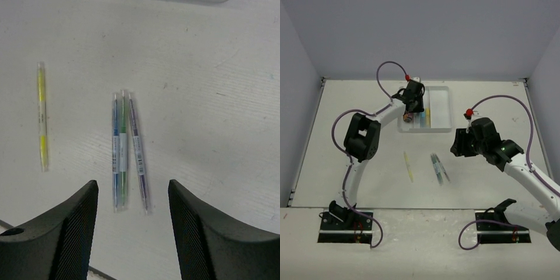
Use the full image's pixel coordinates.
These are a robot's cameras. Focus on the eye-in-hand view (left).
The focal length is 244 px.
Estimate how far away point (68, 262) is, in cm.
8.2
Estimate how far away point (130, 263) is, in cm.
32.4
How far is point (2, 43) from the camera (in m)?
0.352
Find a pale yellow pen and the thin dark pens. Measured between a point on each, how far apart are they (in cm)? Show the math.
Pale yellow pen: at (42, 116), depth: about 34.2 cm
Thin dark pens: at (138, 150), depth: about 29.9 cm
Gap in the image plane: about 14.4 cm
Depth gap = 34.2 - 29.9 = 4.3 cm
Straight-line distance = sqrt(gap in the image plane^2 + depth gap^2) = sqrt(14.4^2 + 4.3^2) = 15.0 cm
